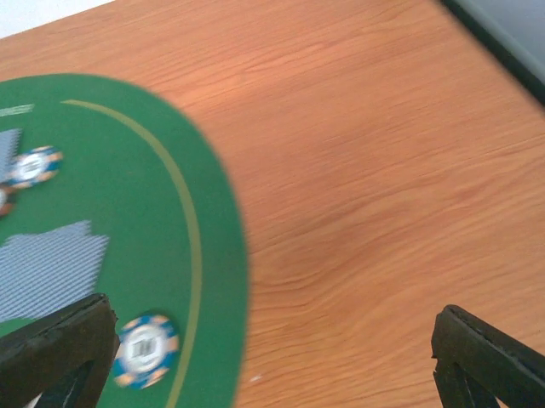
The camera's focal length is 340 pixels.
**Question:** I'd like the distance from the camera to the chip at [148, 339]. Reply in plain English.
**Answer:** Estimated at 21.0 cm.

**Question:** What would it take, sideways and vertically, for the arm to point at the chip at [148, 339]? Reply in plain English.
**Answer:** Go 8.1 cm left and 9.7 cm down.

